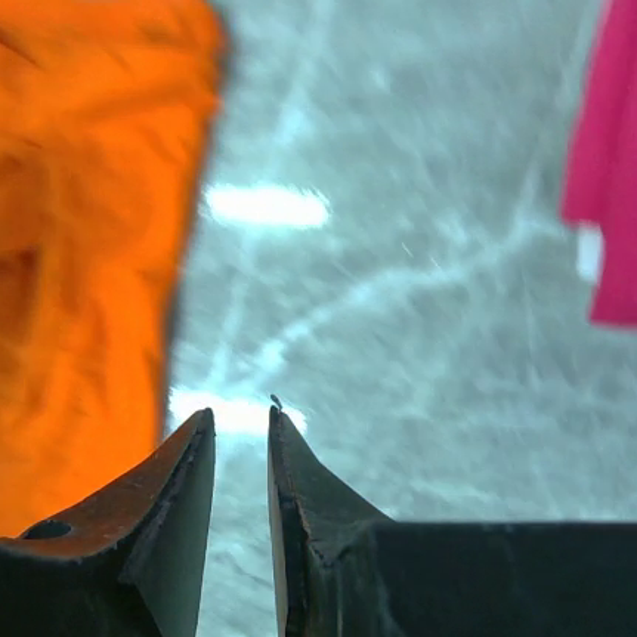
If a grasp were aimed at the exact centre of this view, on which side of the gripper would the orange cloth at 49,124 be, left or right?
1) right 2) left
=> 2)
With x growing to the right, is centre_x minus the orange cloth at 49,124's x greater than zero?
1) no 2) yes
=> 2)
